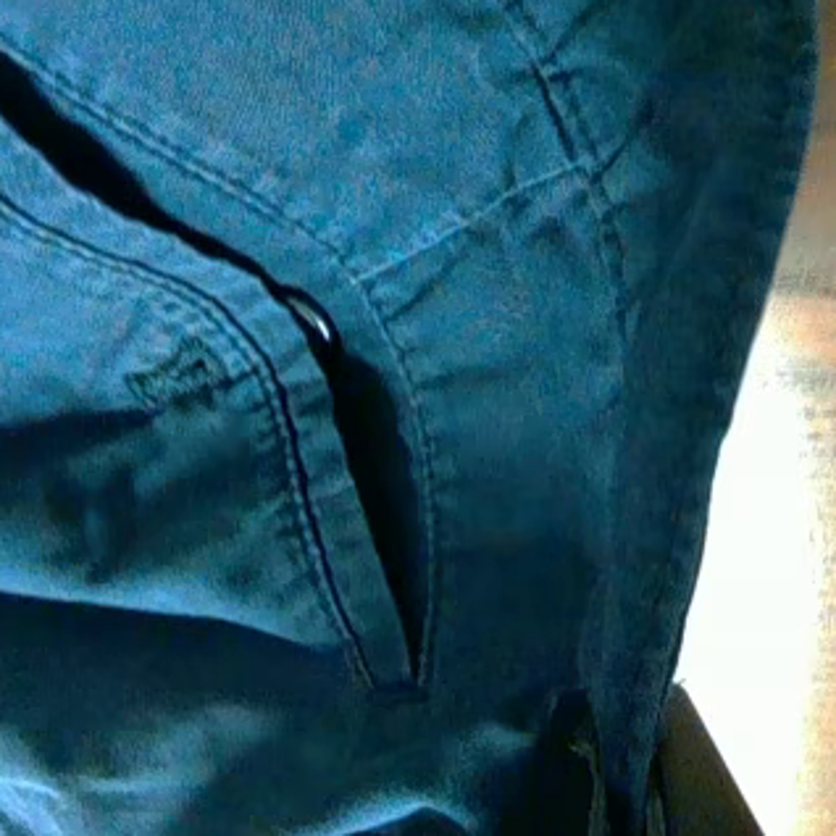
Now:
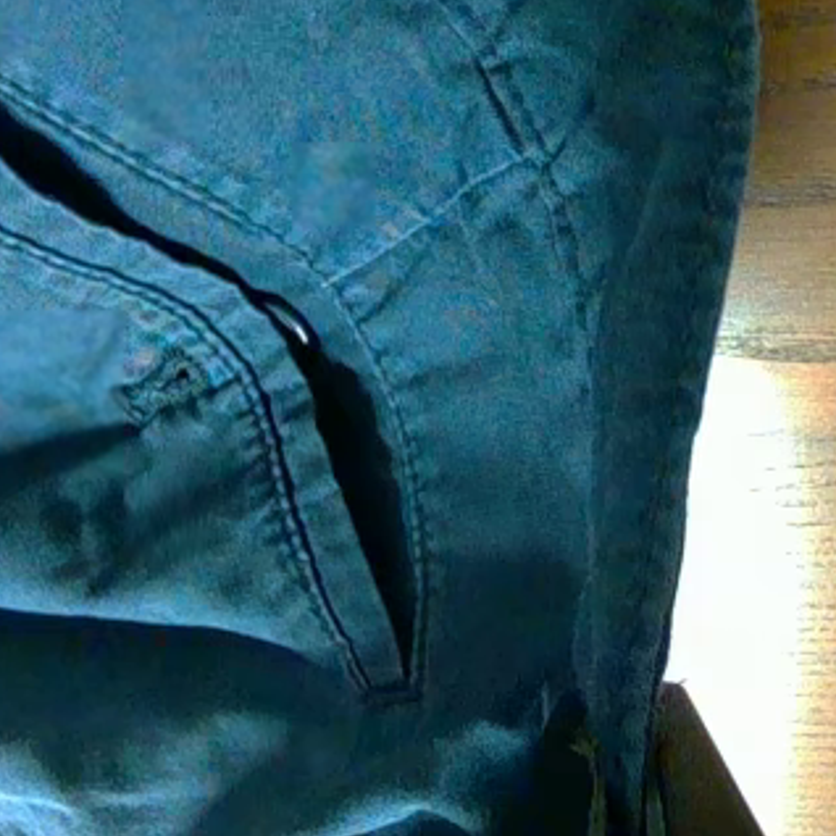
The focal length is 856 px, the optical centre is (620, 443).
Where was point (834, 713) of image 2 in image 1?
out of view
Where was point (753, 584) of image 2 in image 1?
[803, 536]
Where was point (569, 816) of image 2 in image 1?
on the gripper
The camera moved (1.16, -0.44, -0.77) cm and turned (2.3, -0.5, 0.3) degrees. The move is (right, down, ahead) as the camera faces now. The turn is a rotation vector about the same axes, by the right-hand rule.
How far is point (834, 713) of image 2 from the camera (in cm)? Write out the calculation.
Same point in image 1: out of view, so can't triangulate
Depth ≈ 21.2 cm
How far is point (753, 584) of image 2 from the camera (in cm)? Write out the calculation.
Same point in image 1: (803, 536)
Lens distortion: small
Without the rotation = (803, 536) rotated by (-2.3, 0.5, -0.3) degrees = (812, 570)
Disparity in x = 812 - 753 = 59 px
Pixels from centre = 812 - 620 = 192 px
Depth = (focal length × move right - pixels from centre × move ahead) / disparity = (856 × 1.16 - 192 × (-0.77)) / 59 = (992.96 - (-147.84)) / 59 = 1140.8 / 59 = 19.3 cm
